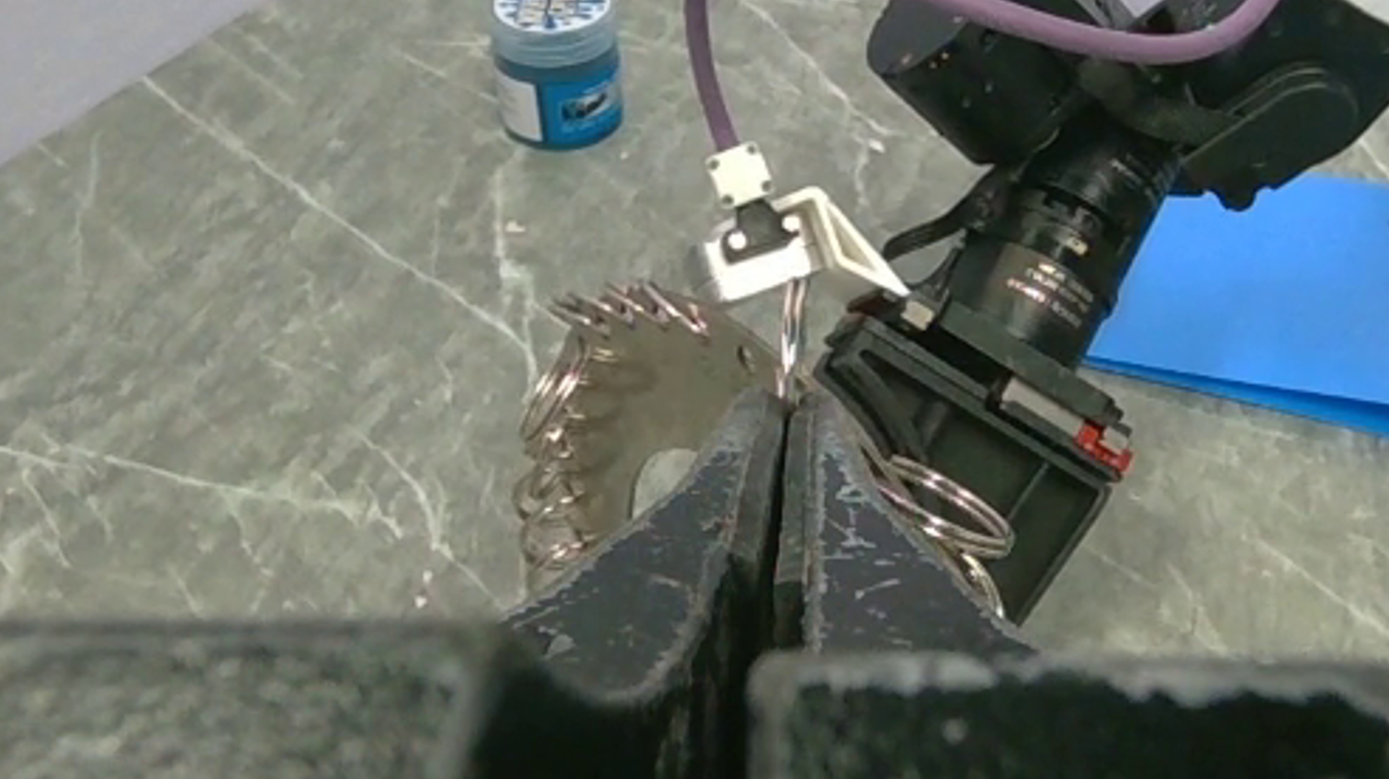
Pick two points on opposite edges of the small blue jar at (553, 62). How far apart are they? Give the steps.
Physical size ≈ 6.0 cm
Edge pixels: (495, 62), (616, 62)
Apparent size = 616 - 495 = 121 px
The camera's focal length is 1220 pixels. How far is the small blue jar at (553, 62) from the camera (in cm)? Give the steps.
Depth = focal length · physical size / apparent size = 1220 · 6.0 / 121 = 60.5 cm
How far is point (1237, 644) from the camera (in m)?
0.444
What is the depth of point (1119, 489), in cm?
49.4
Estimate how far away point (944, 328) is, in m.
0.383
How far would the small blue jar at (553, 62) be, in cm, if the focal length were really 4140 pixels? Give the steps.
Depth = focal length · physical size / apparent size = 4140 · 6.0 / 121 = 205.3 cm
